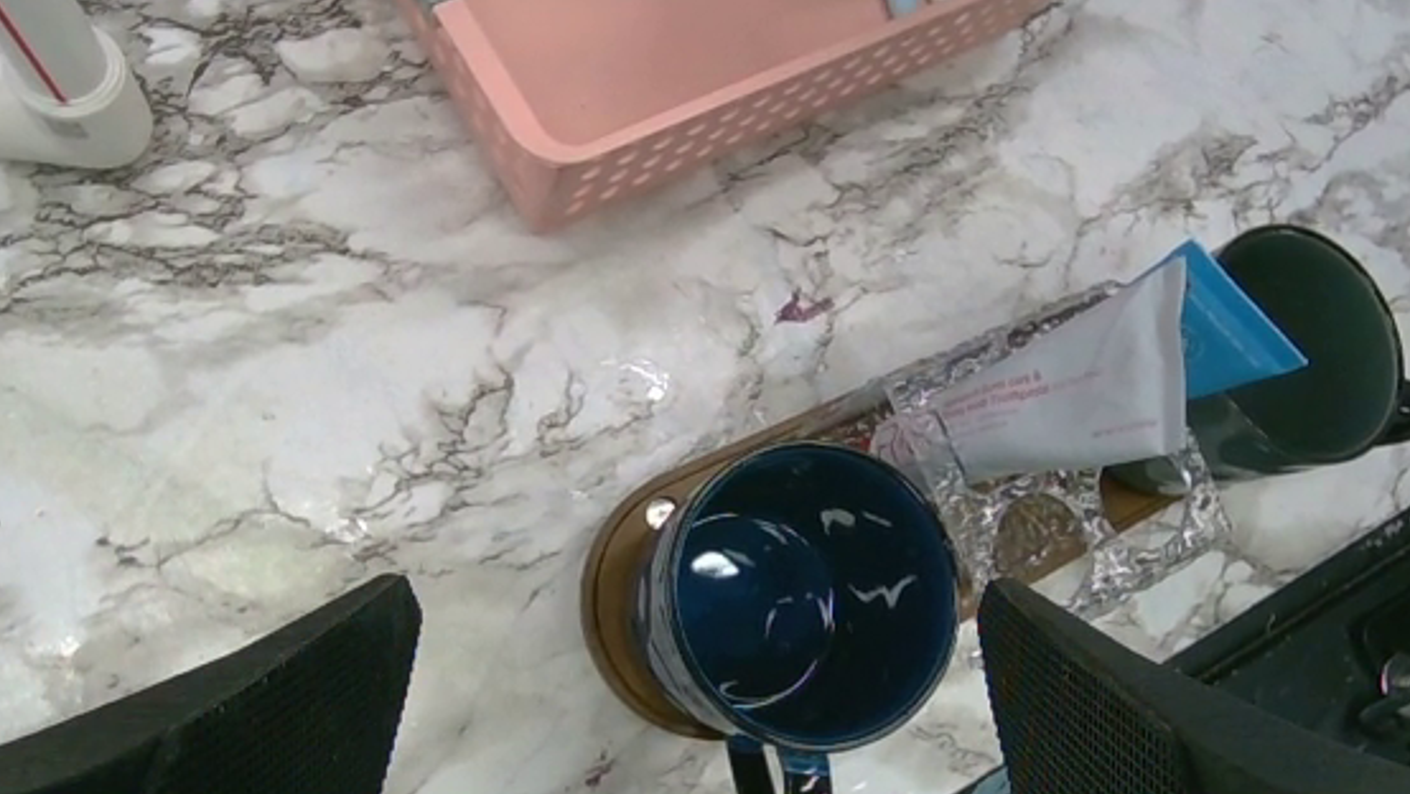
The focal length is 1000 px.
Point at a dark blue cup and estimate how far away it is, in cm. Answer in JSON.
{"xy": [797, 589], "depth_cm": 35.9}
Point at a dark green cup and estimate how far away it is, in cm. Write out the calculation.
Location: (1352, 403)
Endpoints: (1253, 230), (1328, 465)
Size in the image = √((1328 - 1253)² + (465 - 230)²) = 247 px
Real size ≈ 8.9 cm
Depth = focal length × real size / size in the image = 1000 × 8.9 / 247 = 36.0 cm
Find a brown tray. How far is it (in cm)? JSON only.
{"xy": [622, 543], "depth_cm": 35.5}
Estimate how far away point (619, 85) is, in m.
0.413
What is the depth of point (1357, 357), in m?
0.376
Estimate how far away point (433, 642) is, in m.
0.356
